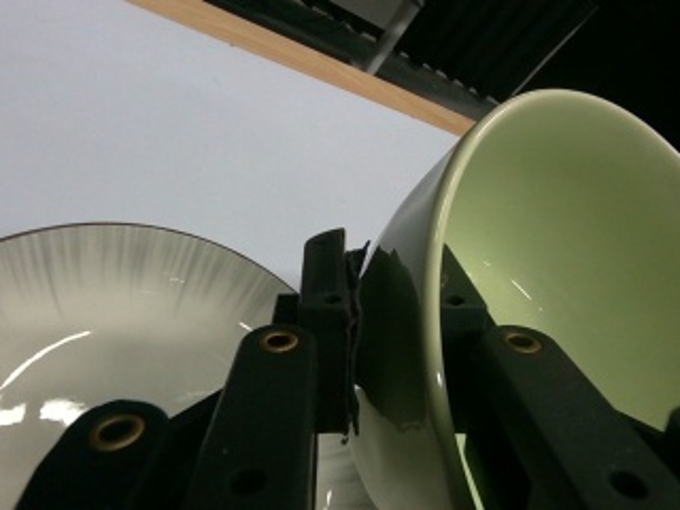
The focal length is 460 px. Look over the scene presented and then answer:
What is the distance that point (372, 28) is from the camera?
214.2 centimetres

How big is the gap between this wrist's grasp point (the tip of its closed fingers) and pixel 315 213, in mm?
198

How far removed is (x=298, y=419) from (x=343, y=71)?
0.505 m

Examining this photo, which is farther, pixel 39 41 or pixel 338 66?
pixel 338 66

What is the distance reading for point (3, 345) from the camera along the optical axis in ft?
0.514

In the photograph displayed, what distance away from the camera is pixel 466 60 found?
240.8 centimetres

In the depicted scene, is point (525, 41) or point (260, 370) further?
point (525, 41)

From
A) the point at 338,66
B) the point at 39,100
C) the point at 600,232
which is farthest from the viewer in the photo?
the point at 338,66

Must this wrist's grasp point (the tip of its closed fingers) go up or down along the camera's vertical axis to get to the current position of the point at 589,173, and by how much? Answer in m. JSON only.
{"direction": "up", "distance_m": 0.036}

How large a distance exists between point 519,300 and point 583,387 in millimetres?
130

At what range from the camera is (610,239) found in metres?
0.174

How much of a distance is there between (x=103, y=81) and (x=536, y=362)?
29.2cm

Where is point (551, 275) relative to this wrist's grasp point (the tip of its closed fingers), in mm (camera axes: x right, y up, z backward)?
(77, 0, -71)

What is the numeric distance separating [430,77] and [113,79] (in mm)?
2392

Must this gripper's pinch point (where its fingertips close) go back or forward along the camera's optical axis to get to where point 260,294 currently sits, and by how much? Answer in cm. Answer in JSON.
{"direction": "forward", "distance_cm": 9.9}

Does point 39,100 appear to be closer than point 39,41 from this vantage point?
Yes

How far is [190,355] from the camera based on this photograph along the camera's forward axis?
7.71 inches

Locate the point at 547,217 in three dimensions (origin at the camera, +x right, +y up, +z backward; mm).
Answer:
(78, 14, -176)

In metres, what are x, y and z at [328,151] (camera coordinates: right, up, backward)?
(-0.009, 0.081, -0.361)

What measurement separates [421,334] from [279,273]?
0.622 feet

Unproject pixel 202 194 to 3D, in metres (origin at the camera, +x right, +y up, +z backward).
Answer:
(-0.079, 0.035, -0.263)

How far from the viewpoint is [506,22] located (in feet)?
7.346

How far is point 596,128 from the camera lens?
14.3 centimetres

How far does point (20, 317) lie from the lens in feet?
0.533

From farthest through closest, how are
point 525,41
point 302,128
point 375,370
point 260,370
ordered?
point 525,41 → point 302,128 → point 375,370 → point 260,370

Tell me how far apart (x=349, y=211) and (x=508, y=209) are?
0.548 ft

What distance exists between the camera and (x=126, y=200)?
0.231m
